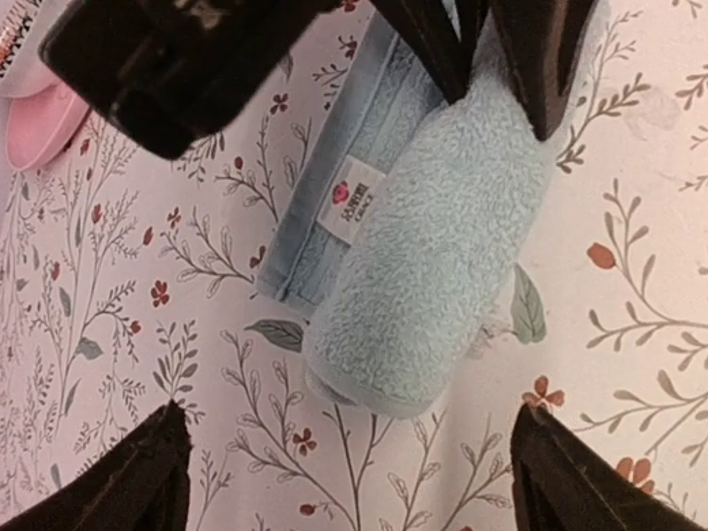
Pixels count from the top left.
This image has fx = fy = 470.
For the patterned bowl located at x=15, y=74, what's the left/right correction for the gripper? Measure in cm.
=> left: 31.1 cm
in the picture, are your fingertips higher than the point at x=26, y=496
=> yes
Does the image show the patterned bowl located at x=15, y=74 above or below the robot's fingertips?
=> above
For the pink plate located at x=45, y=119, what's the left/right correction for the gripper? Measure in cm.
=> left: 30.4 cm
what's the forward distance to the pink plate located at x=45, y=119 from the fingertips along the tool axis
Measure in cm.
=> 32.5 cm
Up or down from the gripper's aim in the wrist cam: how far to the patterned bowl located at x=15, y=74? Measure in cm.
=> up: 4.3 cm
